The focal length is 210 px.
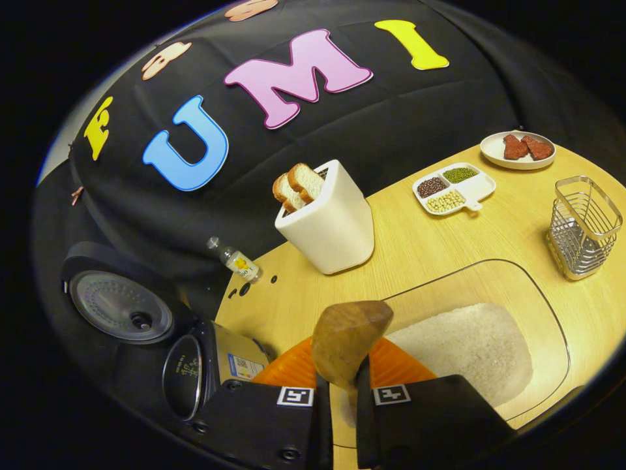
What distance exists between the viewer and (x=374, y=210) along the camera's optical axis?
1.643 ft

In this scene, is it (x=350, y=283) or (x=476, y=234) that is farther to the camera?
(x=350, y=283)

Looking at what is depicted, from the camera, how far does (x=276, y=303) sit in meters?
0.473

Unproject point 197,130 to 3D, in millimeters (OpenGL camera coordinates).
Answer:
(-367, 361, -493)

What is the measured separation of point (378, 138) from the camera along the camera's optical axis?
520 millimetres

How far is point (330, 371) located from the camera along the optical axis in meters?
0.077

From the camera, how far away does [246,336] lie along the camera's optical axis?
0.448 m

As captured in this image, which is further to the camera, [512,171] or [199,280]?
[199,280]

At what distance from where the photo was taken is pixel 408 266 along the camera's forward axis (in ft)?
1.027

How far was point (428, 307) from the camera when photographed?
234mm

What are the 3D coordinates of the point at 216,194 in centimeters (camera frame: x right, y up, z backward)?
(-31.7, 14.7, -61.7)

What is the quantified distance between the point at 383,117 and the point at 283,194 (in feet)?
1.333

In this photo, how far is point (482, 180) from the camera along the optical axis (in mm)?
301

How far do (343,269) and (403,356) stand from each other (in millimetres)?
317

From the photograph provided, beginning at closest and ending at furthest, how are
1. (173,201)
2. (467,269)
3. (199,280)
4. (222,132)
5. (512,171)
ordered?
(467,269) < (512,171) < (222,132) < (173,201) < (199,280)

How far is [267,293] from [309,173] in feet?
1.197

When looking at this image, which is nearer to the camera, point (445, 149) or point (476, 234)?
point (476, 234)

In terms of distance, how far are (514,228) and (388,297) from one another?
0.242 metres

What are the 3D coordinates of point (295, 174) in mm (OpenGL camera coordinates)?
(-31, 116, -341)

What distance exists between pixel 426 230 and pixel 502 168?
0.845ft

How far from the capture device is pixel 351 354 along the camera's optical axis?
75 millimetres

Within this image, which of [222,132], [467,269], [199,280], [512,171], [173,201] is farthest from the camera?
[199,280]

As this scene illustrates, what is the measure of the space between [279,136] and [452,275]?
0.562 meters
